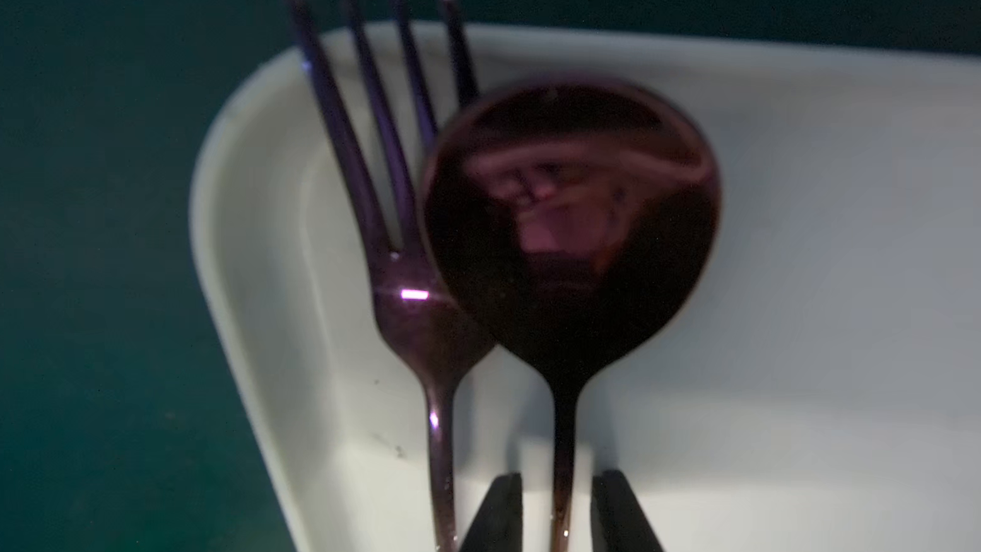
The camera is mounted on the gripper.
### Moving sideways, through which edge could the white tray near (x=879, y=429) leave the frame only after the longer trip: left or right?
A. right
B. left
B

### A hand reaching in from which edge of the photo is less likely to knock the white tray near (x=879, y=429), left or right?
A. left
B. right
A

